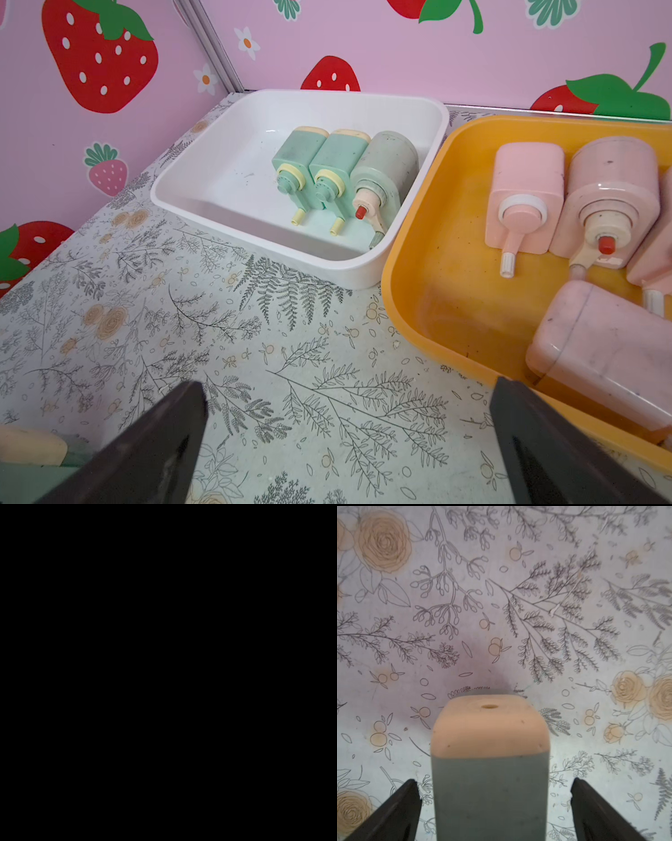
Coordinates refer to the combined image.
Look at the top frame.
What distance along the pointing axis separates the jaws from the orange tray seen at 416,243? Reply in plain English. Only counting the approach direction, the orange tray seen at 416,243 is forward of the fingertip plane by 7.1 inches.
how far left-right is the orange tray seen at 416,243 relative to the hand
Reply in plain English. To be in line with the orange tray seen at 416,243, the fingertips should slide 2.4 inches to the right.
